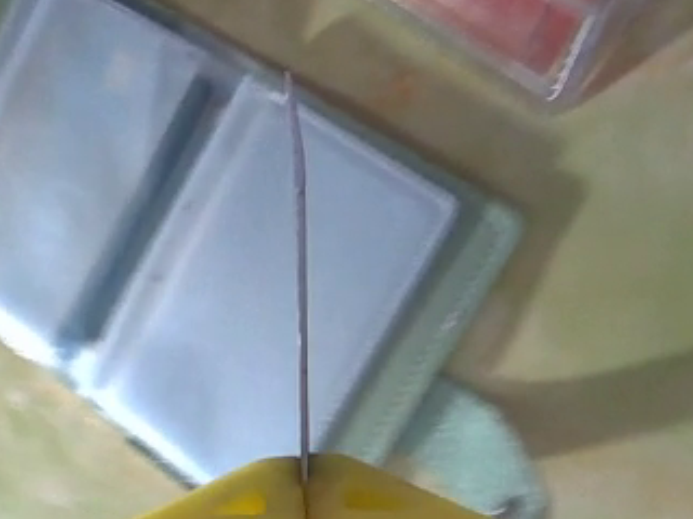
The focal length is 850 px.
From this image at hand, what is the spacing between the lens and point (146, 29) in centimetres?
21.1

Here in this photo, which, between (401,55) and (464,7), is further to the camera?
(401,55)

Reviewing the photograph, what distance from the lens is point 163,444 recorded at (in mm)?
220

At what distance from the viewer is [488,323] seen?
7.97 inches

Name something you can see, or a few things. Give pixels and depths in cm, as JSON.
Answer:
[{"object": "card", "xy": [299, 277], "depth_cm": 20.1}]

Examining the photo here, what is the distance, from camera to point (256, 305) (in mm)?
209

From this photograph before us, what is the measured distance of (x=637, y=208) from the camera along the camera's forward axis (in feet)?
0.628

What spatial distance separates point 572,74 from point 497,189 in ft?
0.111

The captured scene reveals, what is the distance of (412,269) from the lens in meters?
0.198

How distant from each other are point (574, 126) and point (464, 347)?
0.188ft

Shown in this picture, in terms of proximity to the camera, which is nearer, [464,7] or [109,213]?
[464,7]

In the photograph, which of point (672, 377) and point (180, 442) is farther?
point (180, 442)

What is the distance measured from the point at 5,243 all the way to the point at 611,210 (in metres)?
0.158

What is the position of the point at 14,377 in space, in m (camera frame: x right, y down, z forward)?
(-0.096, 0.034, 0.241)

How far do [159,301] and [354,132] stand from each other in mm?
66

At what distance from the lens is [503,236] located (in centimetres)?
19.7

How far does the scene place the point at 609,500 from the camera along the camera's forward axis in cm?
19.9

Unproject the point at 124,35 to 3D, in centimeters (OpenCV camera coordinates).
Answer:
(-5.8, -5.9, 21.3)
